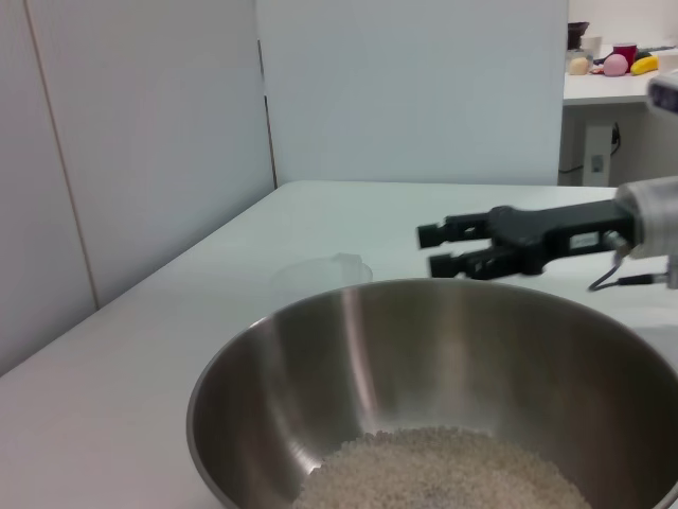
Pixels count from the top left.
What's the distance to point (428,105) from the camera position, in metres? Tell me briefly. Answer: Approximately 0.842 m.
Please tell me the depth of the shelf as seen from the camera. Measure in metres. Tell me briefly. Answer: Looks like 1.715 m.
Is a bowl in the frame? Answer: yes
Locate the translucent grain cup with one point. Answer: (318,278)
